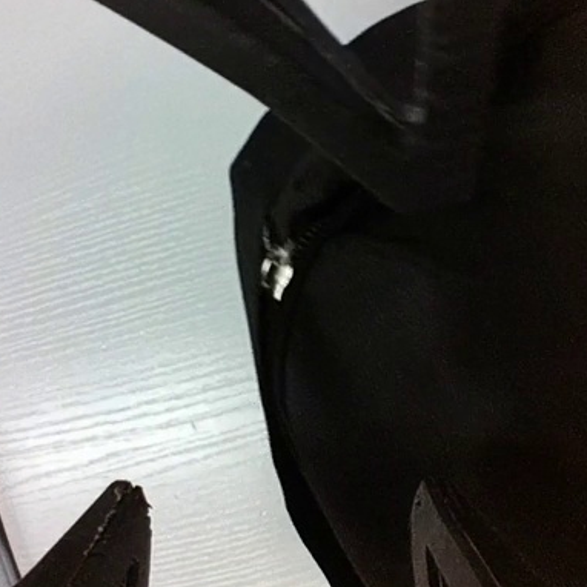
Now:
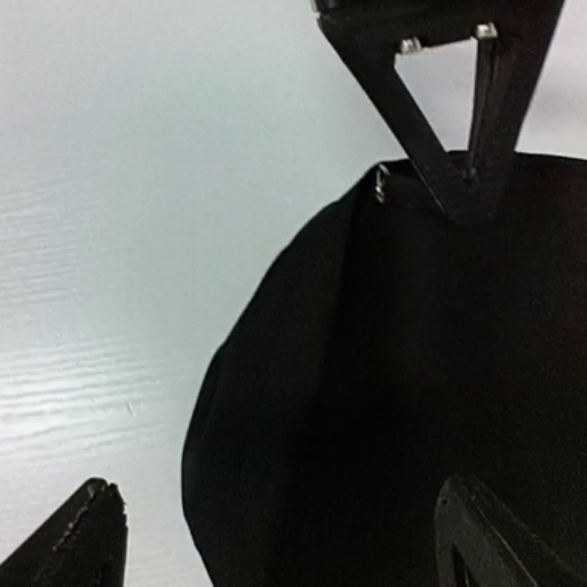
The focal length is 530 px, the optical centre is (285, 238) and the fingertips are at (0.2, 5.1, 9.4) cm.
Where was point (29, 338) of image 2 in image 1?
[74, 354]
